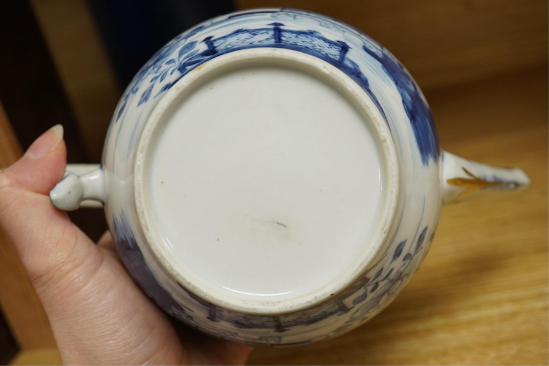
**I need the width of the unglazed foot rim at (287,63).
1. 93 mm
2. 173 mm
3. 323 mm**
1

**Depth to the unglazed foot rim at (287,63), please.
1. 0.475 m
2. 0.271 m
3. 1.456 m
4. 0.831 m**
2

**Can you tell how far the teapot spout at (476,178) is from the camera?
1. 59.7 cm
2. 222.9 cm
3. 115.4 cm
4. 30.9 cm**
4

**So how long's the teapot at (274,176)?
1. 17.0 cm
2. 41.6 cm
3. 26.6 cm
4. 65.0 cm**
1

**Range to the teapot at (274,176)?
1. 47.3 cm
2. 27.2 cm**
2

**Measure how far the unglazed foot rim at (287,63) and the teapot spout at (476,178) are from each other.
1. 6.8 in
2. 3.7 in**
2

